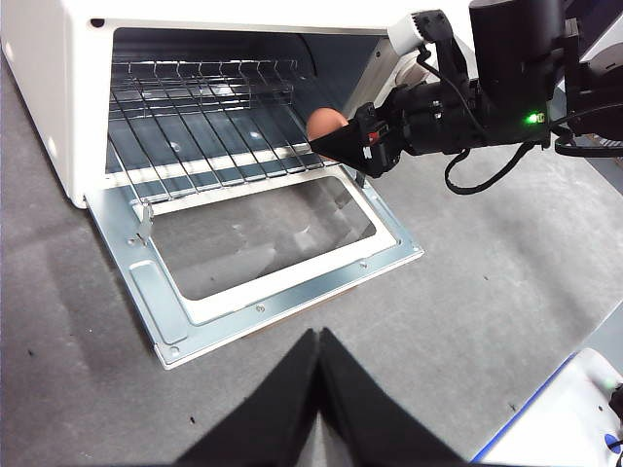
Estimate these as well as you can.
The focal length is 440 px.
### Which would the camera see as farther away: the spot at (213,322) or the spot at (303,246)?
spot at (303,246)

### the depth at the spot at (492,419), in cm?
43.8

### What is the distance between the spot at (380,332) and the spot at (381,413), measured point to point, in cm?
38.4

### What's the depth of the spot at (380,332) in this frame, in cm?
45.0

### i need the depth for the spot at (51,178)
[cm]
40.5

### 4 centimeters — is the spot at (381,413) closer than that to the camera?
No

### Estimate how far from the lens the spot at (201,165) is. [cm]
43.0

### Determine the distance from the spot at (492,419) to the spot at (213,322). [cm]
29.4

